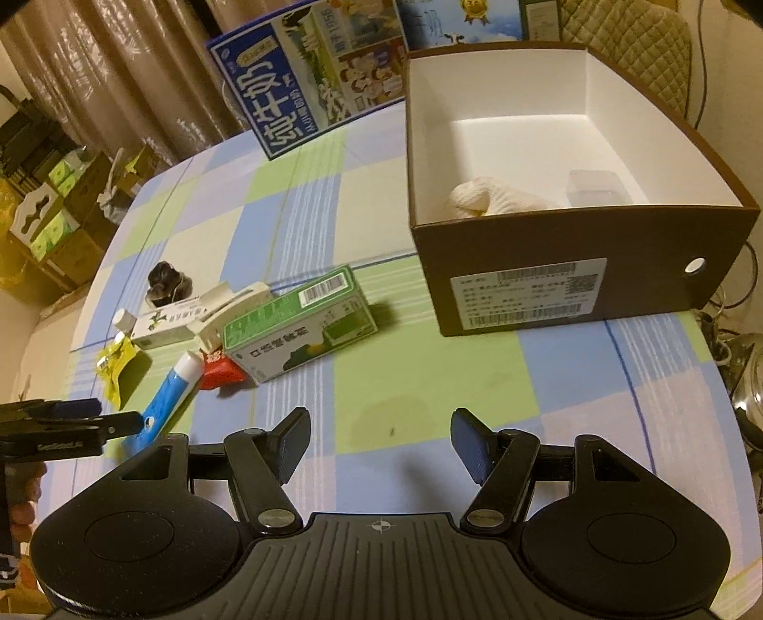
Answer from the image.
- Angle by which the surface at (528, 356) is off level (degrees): 0
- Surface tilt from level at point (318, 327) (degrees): 88
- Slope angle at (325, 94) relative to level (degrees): 89
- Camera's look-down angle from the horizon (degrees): 53
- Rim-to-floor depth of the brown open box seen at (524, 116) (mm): 115
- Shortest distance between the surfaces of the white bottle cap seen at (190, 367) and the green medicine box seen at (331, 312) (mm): 62
